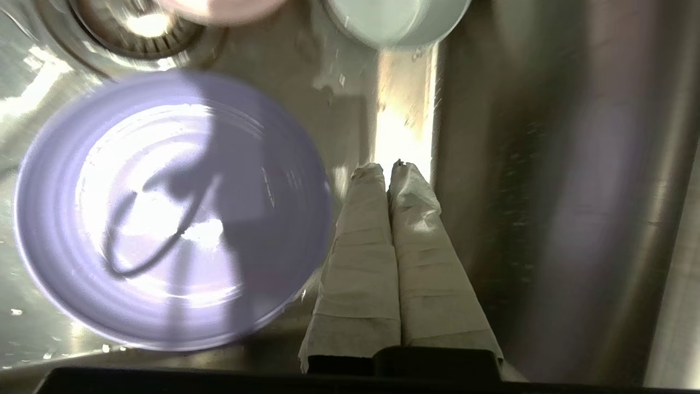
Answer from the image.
what is distance between the spot at pixel [452, 84] and the spot at pixel [56, 211]
In millimeters, please. Answer in JSON.
=> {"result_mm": 323}
For this image, determine the depth of the spot at pixel [185, 90]. In millimeters, please. Answer in JSON.
=> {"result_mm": 263}
From this vantage point, how far off is the spot at pixel [414, 34] in millimeters? Answer in JSON.
=> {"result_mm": 294}
From where this photo was taken, how far away is the spot at pixel [158, 346] in millimeters? Answer in JSON.
=> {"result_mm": 272}
How far is the spot at pixel [452, 84] from me, looking through this camera in millimeters? Answer in JSON.
=> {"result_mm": 309}
distance from camera to the spot at pixel [159, 66] in millimeters? Answer in JSON.
=> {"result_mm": 255}
